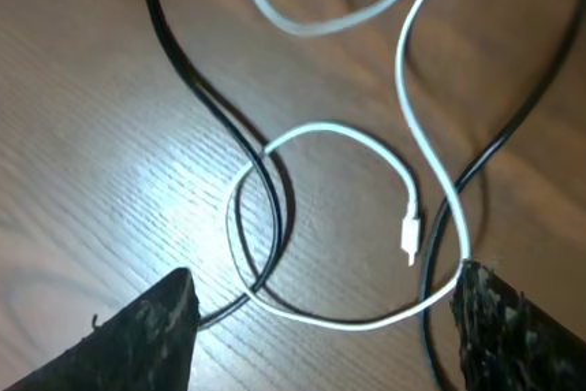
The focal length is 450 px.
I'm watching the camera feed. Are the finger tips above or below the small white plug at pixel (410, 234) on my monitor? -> Below.
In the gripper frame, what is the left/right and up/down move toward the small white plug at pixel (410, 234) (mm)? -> Right: 46 millimeters, then down: 59 millimeters.
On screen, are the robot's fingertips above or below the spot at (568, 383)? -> Above.
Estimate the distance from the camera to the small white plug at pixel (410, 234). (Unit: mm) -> About 223 millimeters.
